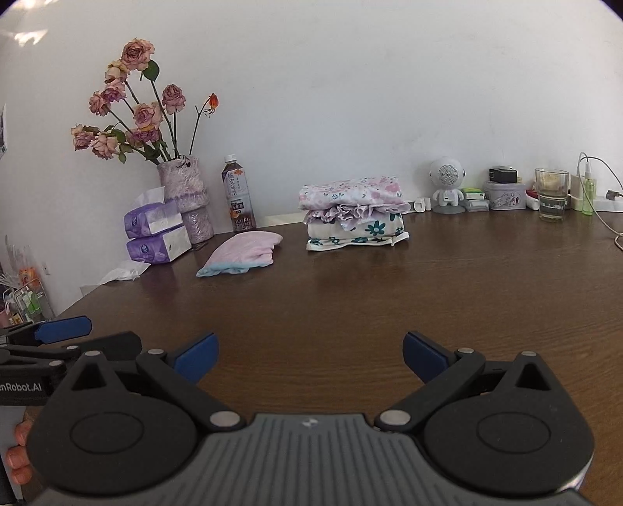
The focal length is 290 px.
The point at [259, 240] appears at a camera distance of 54.5 cm.
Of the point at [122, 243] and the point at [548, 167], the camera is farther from the point at [122, 243].
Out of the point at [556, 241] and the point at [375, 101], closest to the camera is the point at [556, 241].
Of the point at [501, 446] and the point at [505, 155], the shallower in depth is the point at [501, 446].
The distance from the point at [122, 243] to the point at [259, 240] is 75.8 cm.
